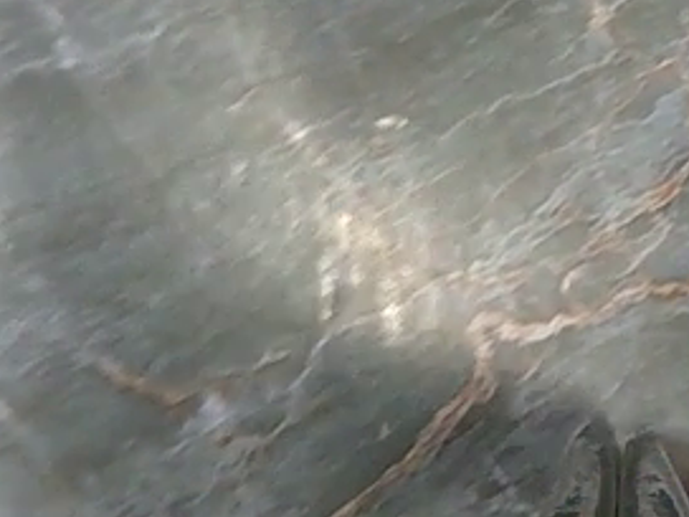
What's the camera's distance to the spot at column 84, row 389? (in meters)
0.128m
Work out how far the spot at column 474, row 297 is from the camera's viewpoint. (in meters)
0.139m
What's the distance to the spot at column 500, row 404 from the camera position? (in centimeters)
14.2cm
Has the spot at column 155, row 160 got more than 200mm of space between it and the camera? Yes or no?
No
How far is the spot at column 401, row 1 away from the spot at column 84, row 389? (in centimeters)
5.6cm
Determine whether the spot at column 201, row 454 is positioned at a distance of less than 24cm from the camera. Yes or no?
Yes
